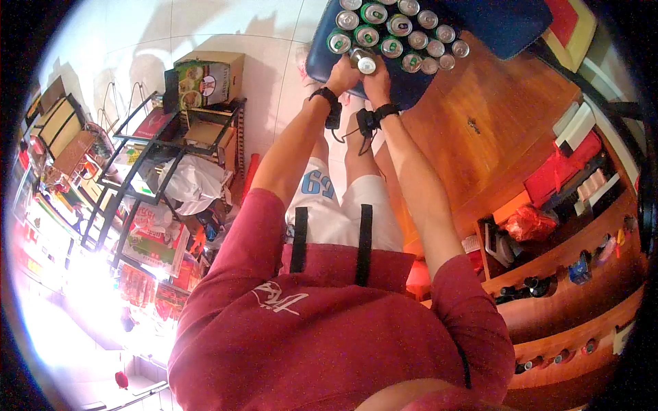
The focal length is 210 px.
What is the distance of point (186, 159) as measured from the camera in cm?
79.1

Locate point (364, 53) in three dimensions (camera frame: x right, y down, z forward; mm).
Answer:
(75, -374, 411)

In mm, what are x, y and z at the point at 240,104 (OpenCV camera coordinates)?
(-552, -605, 1050)

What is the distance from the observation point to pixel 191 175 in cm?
78.6

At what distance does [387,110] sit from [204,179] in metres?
0.818

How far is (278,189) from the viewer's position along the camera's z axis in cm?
31.8

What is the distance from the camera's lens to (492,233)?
62.4 cm

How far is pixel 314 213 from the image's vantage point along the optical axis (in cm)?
53.9

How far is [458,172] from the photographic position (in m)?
0.649

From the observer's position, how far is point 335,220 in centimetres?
53.4

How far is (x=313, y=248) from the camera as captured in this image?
19.64 inches

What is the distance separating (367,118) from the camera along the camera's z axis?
44.5 centimetres

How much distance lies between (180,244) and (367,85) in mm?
1046

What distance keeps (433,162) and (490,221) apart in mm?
341

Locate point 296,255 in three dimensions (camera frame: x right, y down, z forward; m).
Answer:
(-0.091, 0.120, 0.495)
